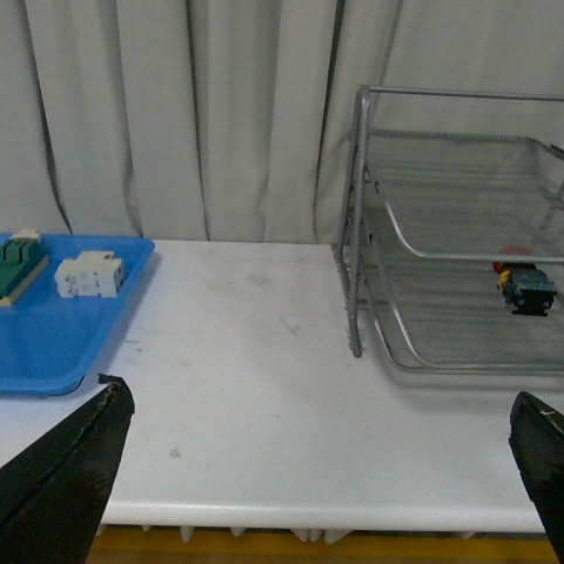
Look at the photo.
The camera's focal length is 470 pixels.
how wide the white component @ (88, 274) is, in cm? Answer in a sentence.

Width-wise, the white component @ (88, 274) comes in at 8.7 cm.

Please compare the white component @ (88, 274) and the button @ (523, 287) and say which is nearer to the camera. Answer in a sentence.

Checking the white component @ (88, 274) against the button @ (523, 287), the one with less depth is the button.

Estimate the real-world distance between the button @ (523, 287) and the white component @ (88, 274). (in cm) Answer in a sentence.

From the button @ (523, 287) to the white component @ (88, 274) it is 52.7 cm.

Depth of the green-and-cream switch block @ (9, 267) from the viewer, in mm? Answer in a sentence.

Measured from the camera, the green-and-cream switch block @ (9, 267) is 640 mm away.

